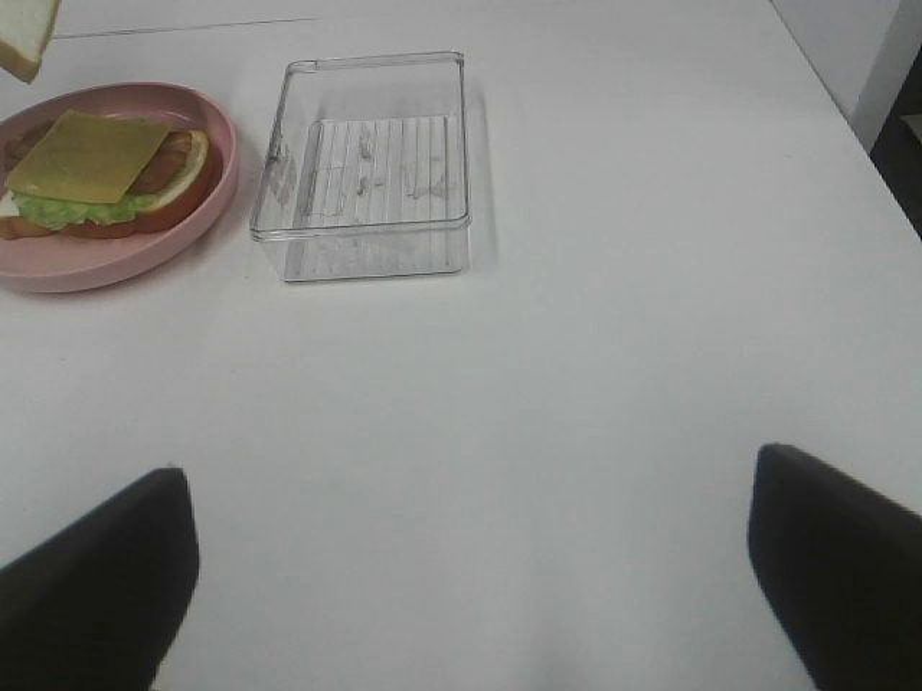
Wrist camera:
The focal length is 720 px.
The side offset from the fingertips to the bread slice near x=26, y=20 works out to 24 cm to the left.
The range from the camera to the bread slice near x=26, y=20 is 41 cm.
